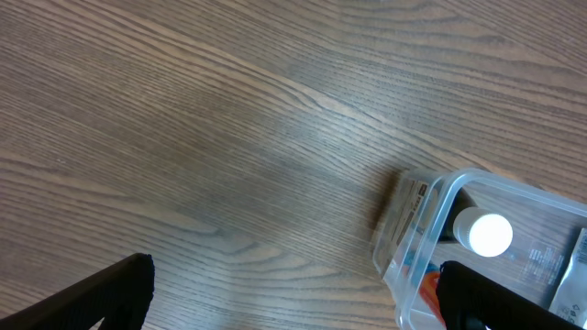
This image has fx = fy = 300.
Pixel (154, 79) is at a depth of 276 millimetres.
From where the picture was taken, pixel (532, 275) is about 327 millimetres away.
Looking at pixel (94, 307) and pixel (515, 280), what sits nearer the lens is pixel (94, 307).
Seen from the camera, pixel (160, 234) lies at a depth of 293 millimetres.
Measured from the camera, pixel (166, 274) is 297 millimetres away.
